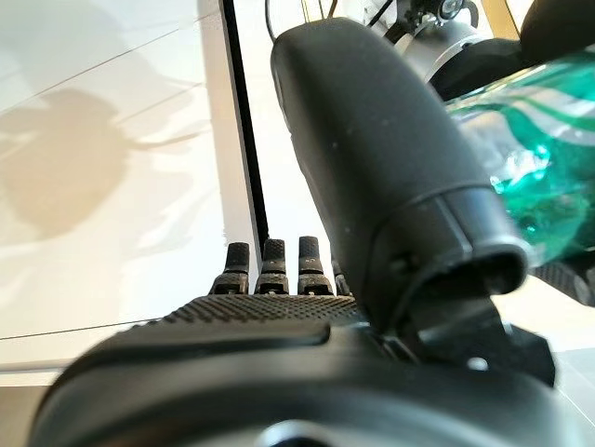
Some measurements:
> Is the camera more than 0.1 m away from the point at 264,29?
Yes
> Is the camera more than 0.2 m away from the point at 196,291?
Yes
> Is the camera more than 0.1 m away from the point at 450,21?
Yes
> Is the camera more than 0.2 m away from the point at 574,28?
No
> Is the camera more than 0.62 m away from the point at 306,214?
No
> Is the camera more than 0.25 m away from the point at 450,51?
No
